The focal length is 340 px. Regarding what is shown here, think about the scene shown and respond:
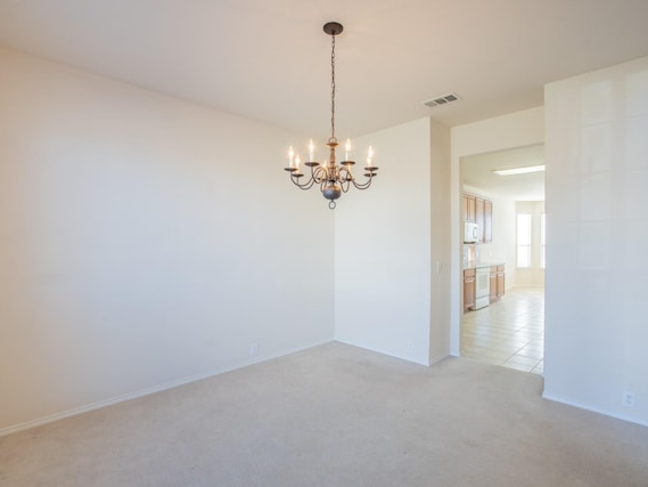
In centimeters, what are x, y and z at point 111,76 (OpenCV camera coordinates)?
(-186, -146, 307)

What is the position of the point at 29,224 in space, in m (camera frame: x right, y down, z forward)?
(-2.28, -0.15, 2.74)

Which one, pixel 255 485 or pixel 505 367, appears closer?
pixel 255 485

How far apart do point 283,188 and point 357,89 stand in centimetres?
161

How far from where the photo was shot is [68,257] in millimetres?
2906

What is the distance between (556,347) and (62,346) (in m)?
4.25

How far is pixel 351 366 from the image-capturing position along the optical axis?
12.9ft

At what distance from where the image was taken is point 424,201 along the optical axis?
396cm

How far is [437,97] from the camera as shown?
334 centimetres

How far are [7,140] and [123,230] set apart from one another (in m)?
1.00

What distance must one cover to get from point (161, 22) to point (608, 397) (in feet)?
14.6

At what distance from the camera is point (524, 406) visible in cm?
291

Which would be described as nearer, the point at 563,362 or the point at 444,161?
the point at 563,362

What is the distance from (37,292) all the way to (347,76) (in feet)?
10.1

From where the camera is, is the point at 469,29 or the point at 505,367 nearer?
the point at 469,29

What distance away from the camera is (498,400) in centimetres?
303

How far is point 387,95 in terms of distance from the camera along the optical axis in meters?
3.33

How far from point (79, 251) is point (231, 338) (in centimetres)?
170

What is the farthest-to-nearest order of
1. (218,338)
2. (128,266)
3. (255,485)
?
1. (218,338)
2. (128,266)
3. (255,485)

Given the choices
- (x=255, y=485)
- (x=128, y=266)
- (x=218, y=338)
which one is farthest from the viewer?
(x=218, y=338)

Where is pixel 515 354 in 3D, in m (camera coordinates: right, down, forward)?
(2.49, 1.43, 4.29)

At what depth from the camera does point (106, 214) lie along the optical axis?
307 centimetres

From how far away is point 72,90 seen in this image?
9.62 feet
